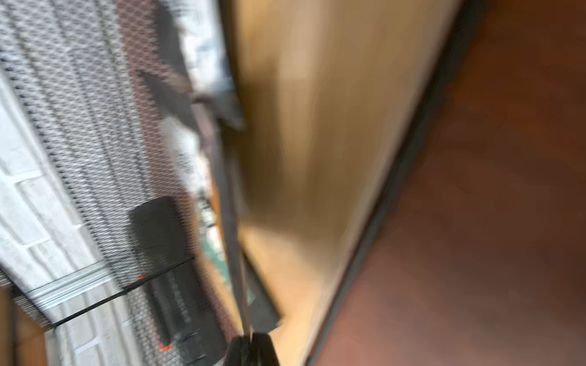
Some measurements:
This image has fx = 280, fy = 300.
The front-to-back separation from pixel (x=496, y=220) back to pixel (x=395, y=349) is 0.04 meters.
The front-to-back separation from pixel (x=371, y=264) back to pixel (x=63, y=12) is 0.20 meters.
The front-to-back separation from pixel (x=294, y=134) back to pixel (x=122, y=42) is 0.23 meters.
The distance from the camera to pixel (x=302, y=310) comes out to 0.14 meters.
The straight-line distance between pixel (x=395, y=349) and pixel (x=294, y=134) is 0.08 meters.
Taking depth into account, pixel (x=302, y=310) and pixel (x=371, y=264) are 0.05 meters apart.
